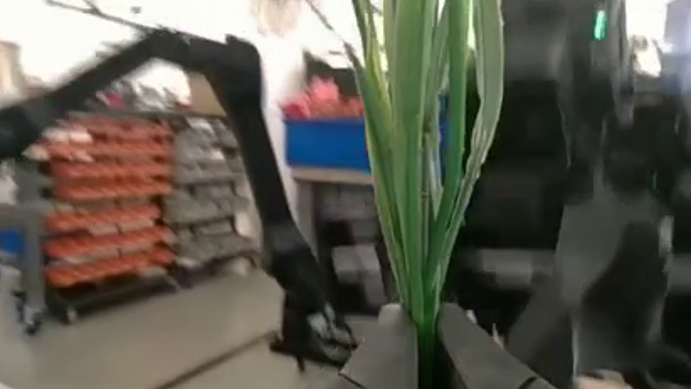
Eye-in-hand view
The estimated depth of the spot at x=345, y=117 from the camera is 86.2 inches.
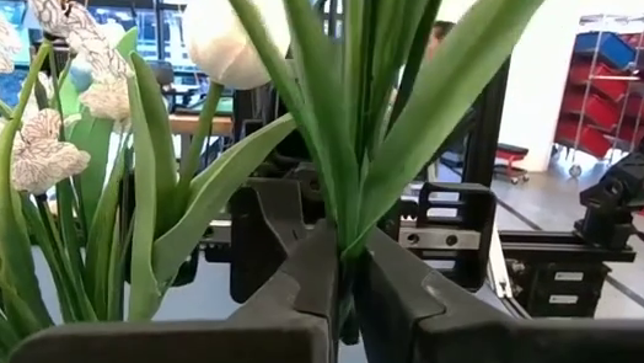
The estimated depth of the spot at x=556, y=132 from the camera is 155.0 inches.
